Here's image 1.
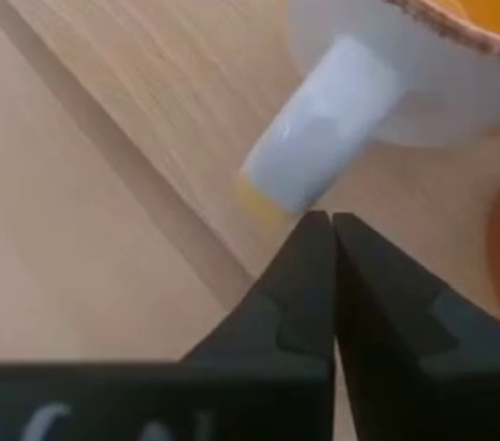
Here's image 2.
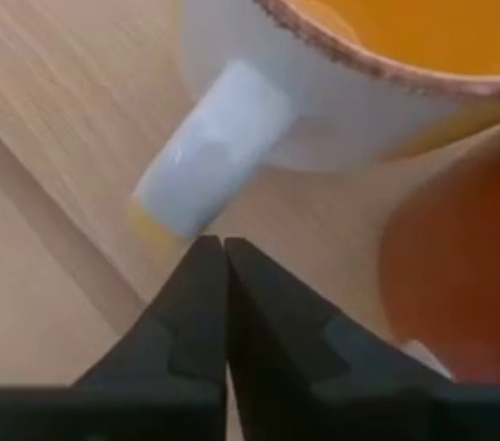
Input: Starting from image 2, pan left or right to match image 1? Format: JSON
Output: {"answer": "left"}
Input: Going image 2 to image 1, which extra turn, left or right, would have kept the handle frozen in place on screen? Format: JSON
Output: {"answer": "right"}
